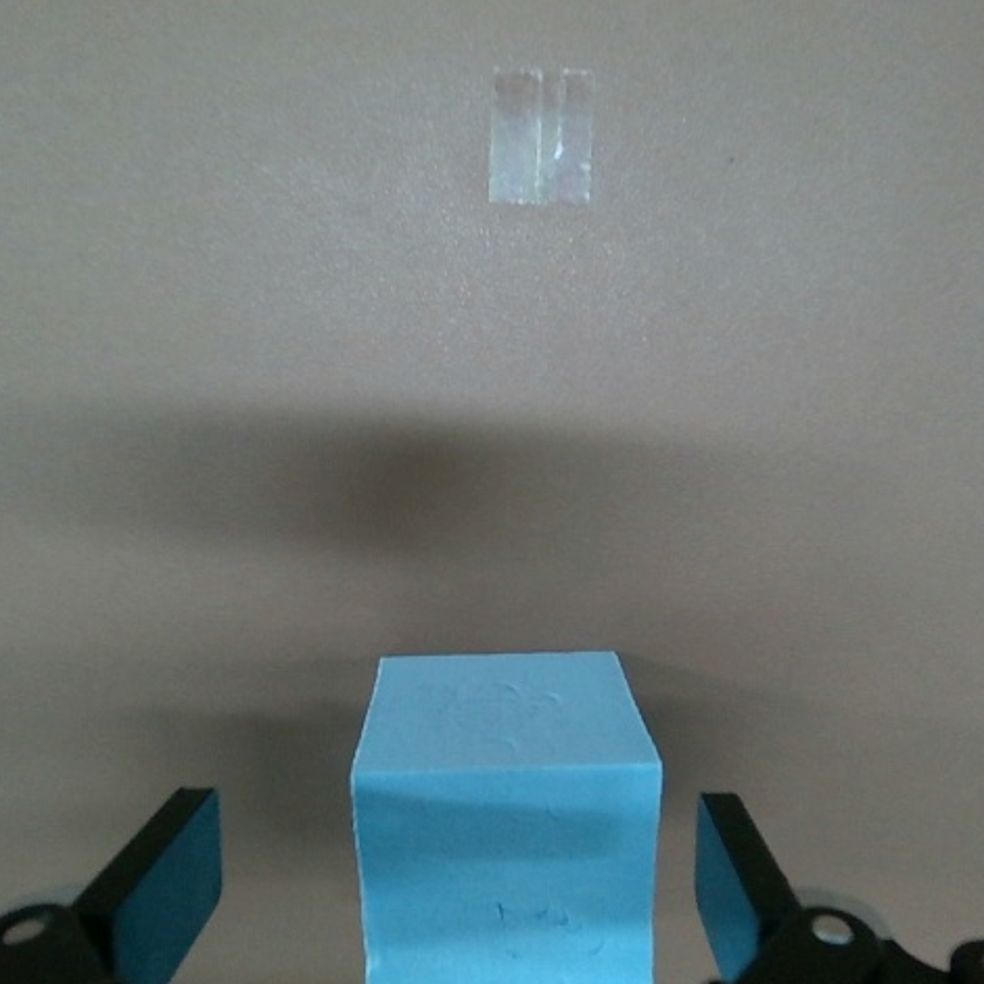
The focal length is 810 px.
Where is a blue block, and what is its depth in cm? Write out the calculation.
Position in the image: (508, 774)
Opposite edges: (356, 823), (657, 823)
Span in the image = 657 - 356 = 301 px
True span ≈ 5.6 cm
Distance from the camera = focal length · true span / span in the image = 810 · 5.6 / 301 = 15.1 cm
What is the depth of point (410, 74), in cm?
17.7
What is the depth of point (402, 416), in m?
0.19
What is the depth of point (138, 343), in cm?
18.5
